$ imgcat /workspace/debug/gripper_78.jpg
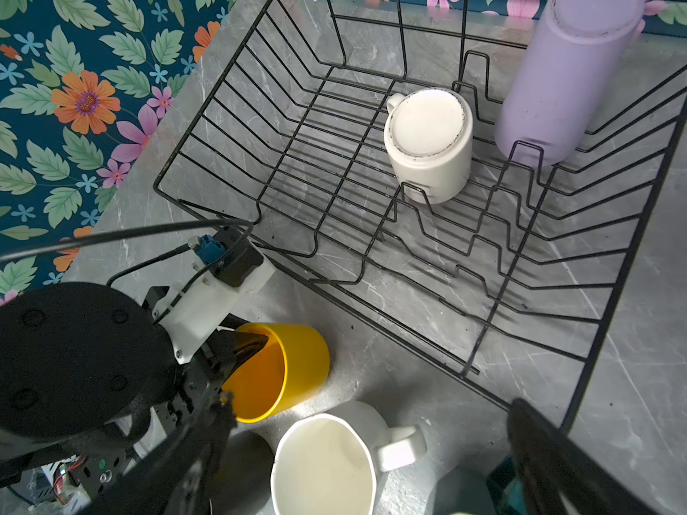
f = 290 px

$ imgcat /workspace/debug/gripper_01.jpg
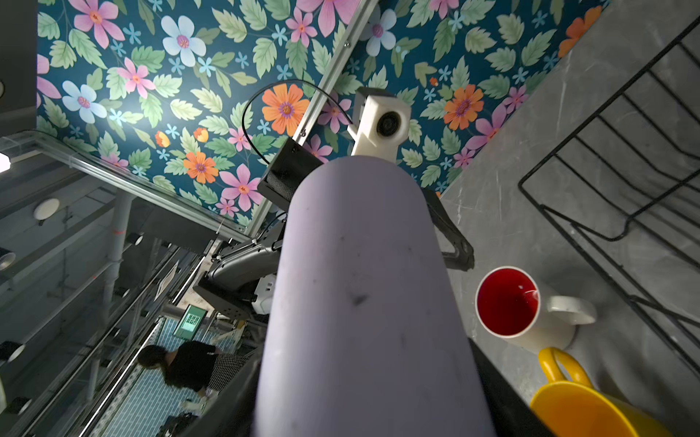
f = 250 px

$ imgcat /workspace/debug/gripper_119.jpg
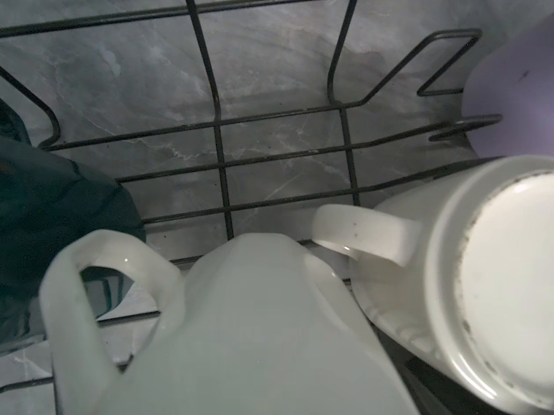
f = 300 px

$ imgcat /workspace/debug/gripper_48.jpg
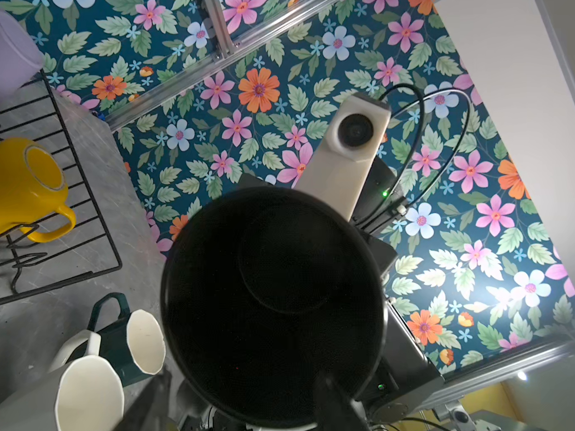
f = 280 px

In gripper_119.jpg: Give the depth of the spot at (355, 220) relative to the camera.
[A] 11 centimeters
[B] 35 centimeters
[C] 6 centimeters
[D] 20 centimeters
[A] 11 centimeters

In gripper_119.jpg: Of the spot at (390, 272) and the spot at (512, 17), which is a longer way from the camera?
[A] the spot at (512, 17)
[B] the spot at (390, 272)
[A] the spot at (512, 17)

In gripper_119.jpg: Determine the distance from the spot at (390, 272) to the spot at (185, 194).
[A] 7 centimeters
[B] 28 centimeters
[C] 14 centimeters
[C] 14 centimeters

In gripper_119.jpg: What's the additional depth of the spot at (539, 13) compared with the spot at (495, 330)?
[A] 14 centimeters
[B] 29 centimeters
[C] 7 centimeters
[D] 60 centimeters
[A] 14 centimeters

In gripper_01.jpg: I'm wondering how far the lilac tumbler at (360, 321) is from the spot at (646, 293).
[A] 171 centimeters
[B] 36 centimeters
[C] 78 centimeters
[B] 36 centimeters

